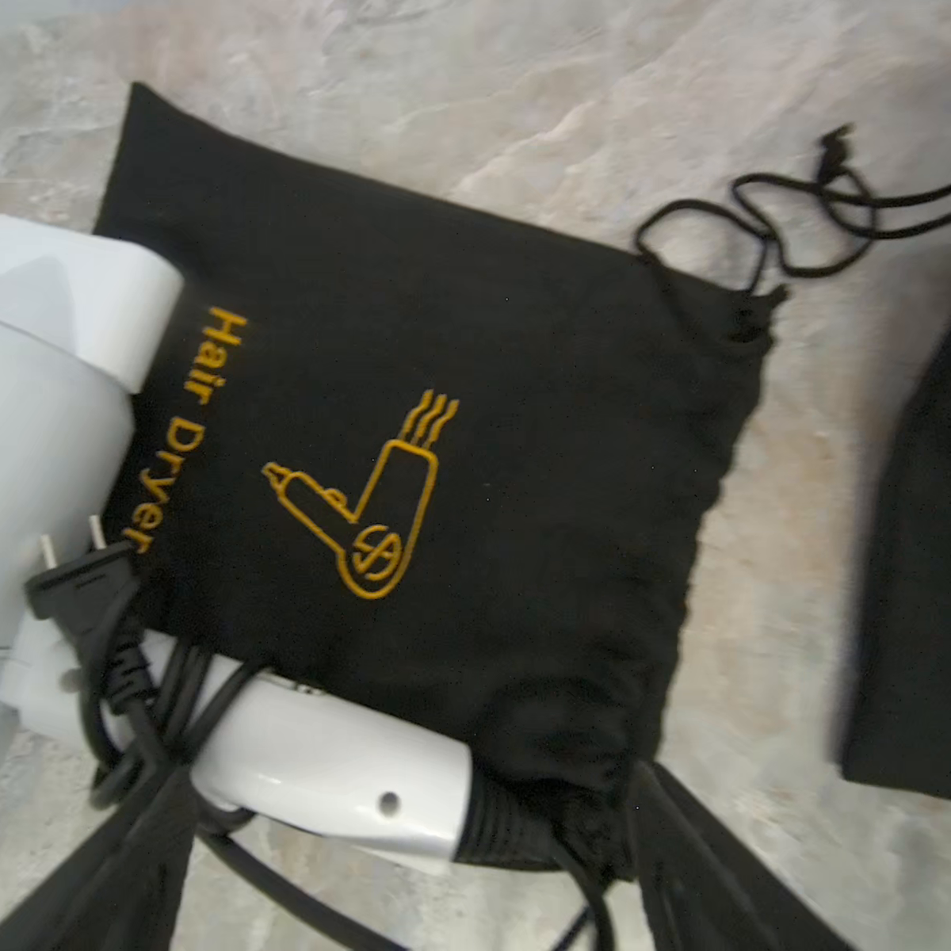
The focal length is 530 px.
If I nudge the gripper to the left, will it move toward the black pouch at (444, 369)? no
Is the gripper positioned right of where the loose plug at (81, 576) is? yes
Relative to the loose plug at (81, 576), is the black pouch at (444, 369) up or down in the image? up
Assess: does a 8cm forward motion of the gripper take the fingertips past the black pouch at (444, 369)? no
